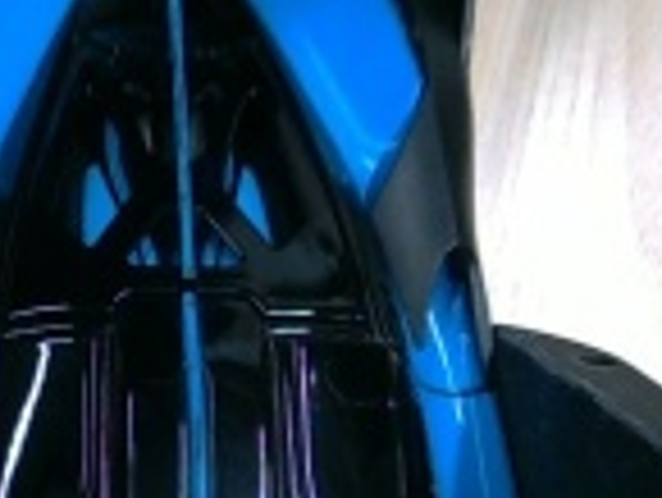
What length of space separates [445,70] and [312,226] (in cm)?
2.0

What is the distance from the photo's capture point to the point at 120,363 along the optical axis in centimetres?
7.9

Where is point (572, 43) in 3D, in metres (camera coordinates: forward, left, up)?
(0.154, -0.032, 0.029)

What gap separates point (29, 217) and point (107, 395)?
0.018 meters

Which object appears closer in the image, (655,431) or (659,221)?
(655,431)

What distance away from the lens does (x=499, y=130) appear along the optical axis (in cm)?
14.6

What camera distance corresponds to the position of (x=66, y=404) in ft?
0.256

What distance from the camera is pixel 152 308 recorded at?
0.266 feet

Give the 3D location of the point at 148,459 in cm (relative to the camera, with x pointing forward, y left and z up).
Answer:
(7.6, 1.4, -1.6)

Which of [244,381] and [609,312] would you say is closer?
[244,381]

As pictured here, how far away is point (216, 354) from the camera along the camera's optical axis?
3.19 inches

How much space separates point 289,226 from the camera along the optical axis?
89mm

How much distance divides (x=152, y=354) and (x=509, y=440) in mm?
33

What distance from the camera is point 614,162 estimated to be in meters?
0.148

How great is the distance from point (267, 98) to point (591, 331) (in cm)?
6.4

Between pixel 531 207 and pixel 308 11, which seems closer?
pixel 308 11

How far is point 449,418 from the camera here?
0.088 m

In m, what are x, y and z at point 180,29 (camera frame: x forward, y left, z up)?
(0.090, 0.014, 0.020)

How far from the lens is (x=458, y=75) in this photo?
98 mm
